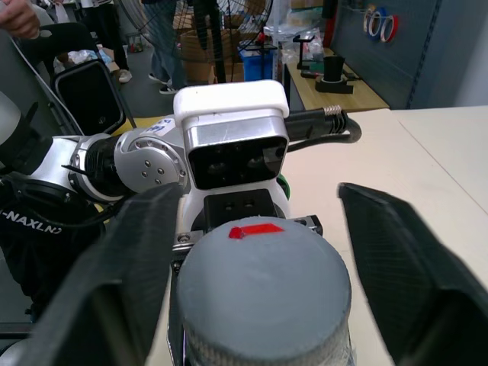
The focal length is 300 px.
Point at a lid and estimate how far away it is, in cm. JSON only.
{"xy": [263, 290], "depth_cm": 7.6}
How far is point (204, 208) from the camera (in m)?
0.14
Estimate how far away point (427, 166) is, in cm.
48.1
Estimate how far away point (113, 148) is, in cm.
25.7
